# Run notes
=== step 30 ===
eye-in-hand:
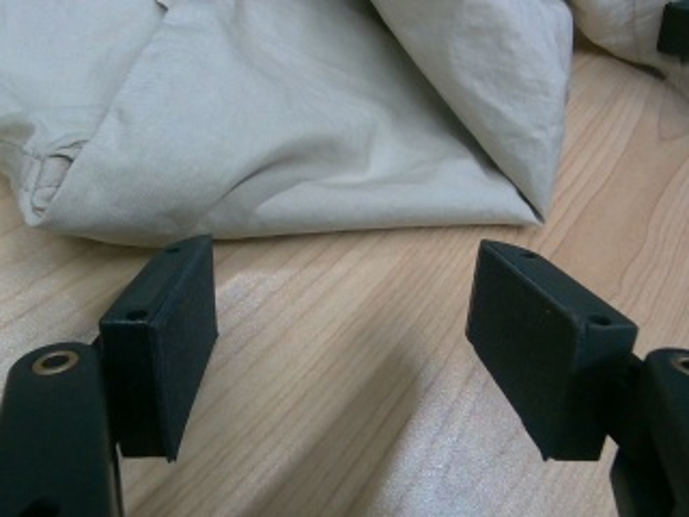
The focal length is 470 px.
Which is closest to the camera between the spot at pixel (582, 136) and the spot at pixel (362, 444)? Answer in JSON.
{"value": "spot at pixel (362, 444)"}

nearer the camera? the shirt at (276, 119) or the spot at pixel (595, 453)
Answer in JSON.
{"value": "spot at pixel (595, 453)"}

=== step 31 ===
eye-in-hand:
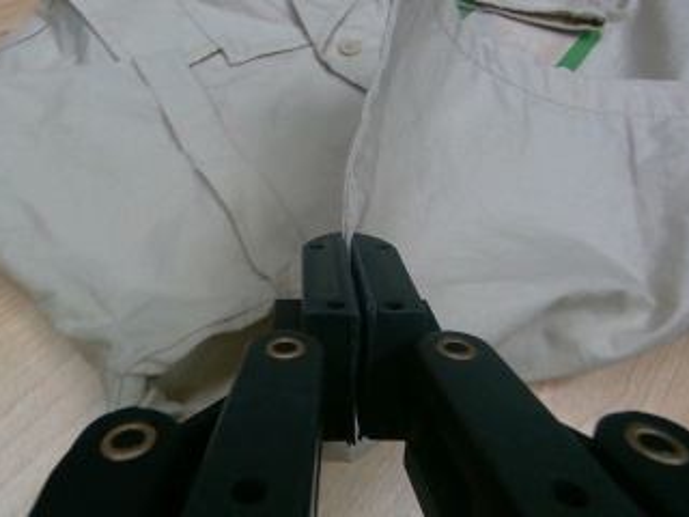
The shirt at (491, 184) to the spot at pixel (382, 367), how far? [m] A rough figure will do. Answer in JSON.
{"value_m": 0.13}

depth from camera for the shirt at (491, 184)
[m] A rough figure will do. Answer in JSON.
{"value_m": 0.19}

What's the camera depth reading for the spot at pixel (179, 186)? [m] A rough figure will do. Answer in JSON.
{"value_m": 0.17}

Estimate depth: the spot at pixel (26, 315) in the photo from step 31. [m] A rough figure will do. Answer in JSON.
{"value_m": 0.14}

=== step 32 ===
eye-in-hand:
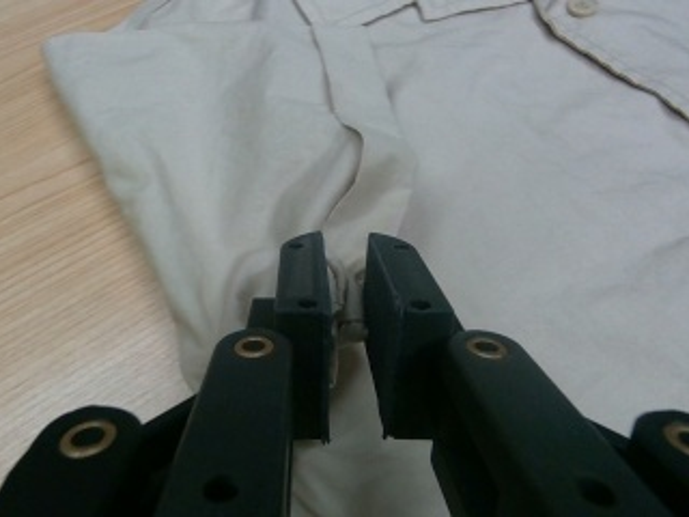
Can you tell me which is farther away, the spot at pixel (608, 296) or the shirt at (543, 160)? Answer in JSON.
{"value": "shirt at (543, 160)"}

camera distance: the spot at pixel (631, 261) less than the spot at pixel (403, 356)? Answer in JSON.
{"value": false}

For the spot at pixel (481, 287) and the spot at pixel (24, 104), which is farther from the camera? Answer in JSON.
{"value": "spot at pixel (24, 104)"}

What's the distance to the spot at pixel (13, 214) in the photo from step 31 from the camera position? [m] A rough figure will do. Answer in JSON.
{"value_m": 0.15}

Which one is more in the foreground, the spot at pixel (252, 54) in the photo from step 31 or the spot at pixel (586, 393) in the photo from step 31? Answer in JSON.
{"value": "spot at pixel (586, 393) in the photo from step 31"}

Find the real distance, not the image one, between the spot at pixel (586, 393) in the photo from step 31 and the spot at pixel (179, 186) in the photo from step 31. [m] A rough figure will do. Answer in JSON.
{"value_m": 0.16}

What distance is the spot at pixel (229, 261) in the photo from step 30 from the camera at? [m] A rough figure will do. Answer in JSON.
{"value_m": 0.12}

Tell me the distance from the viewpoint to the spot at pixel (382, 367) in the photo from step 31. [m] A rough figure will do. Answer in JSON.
{"value_m": 0.08}

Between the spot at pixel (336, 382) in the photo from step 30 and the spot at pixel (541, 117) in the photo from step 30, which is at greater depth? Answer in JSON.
{"value": "spot at pixel (541, 117) in the photo from step 30"}

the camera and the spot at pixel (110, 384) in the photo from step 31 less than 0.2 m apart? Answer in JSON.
{"value": true}

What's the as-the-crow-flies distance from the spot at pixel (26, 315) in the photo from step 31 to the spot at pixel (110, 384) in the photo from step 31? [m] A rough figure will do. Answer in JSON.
{"value_m": 0.04}

